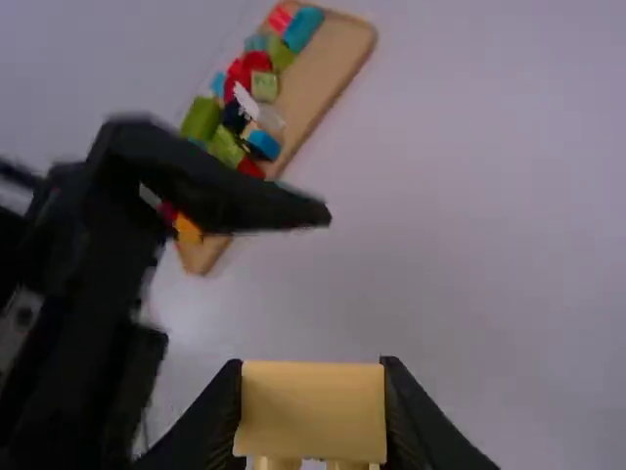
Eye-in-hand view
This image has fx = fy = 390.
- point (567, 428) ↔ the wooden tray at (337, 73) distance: 394 millimeters
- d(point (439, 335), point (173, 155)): 219 millimeters
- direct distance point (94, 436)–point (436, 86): 354 millimeters
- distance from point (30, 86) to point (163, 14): 248 millimeters
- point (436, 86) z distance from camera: 348 millimeters
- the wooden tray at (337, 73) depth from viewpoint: 444 millimeters
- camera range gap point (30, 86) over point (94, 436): 480 millimeters
